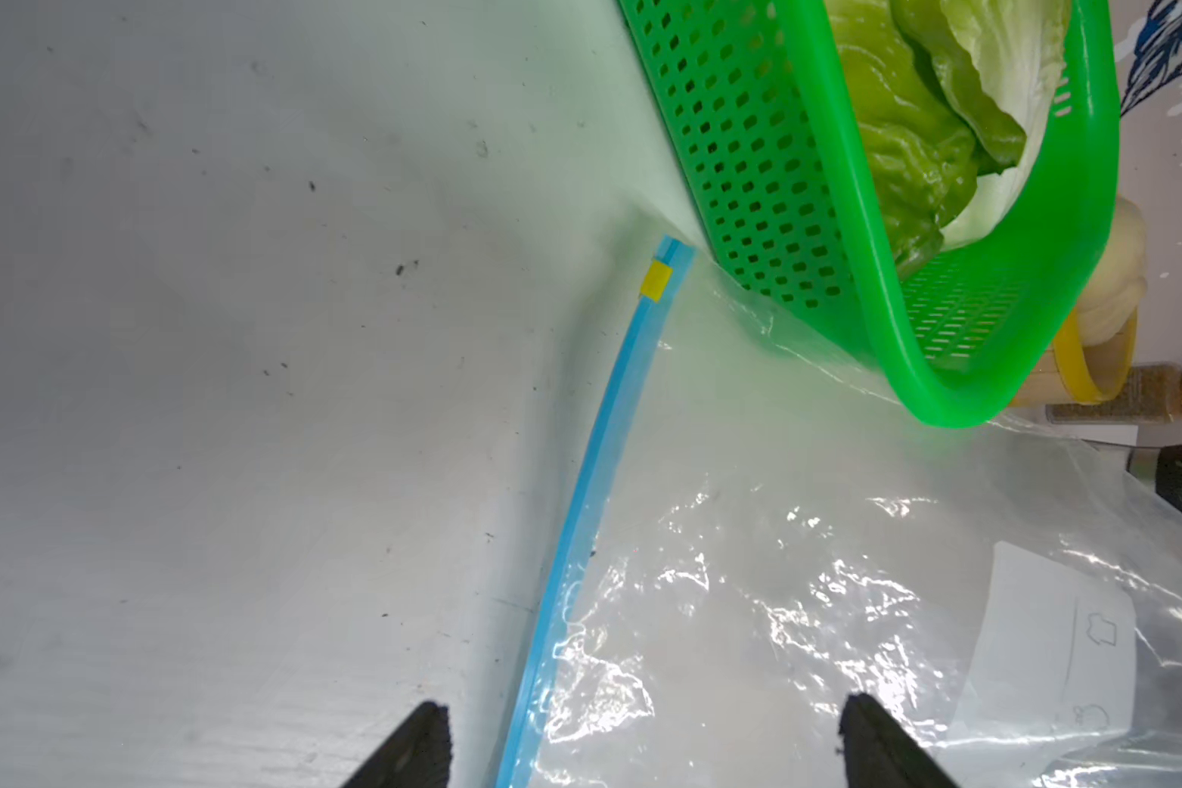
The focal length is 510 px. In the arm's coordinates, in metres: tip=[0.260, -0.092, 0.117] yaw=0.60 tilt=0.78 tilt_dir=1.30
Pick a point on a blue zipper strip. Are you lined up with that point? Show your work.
Blue zipper strip: pixel (584, 492)
Going straight down, the gripper lands at: (462, 586)
Offset right in the picture ≈ 0.044 m
Offset up in the picture ≈ 0.028 m
Picture right, in the arm's axes = (cos(yaw), sin(yaw)) = (cos(0.60), sin(0.60)) = (0.825, 0.565)
Picture up, in the arm's axes = (-sin(yaw), cos(yaw)) = (-0.565, 0.825)
Move = offset right × picture right + offset up × picture up = 0.044 × (0.825, 0.565) + 0.028 × (-0.565, 0.825) = (0.020, 0.048) m
Goal = tip + move = (0.260, -0.092) + (0.020, 0.048) = (0.280, -0.044) m
Distance to move = √(0.020² + 0.048²) = 0.052 m
Lined up (within 0.02 m)? 0.052 ≥ 0.02, so no
